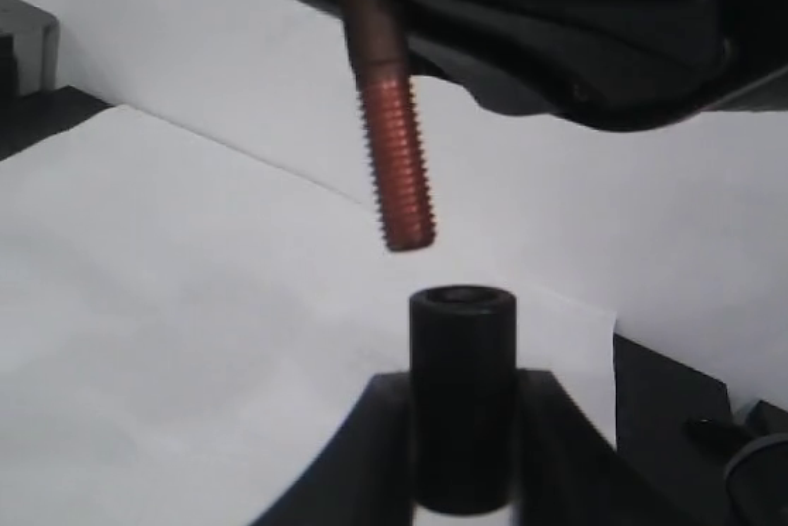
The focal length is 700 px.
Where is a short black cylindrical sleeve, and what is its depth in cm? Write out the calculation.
Pixel: (462, 345)
Opposite edges: (462, 286), (466, 515)
Span in pixels = sqrt((466 - 462)^2 + (515 - 286)^2) = 229 px
True span: about 3.5 cm
Depth = focal length * true span / span in pixels = 700 * 3.5 / 229 = 10.7 cm
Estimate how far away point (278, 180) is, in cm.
72.5
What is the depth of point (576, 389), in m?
0.608
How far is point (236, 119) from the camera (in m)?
0.713
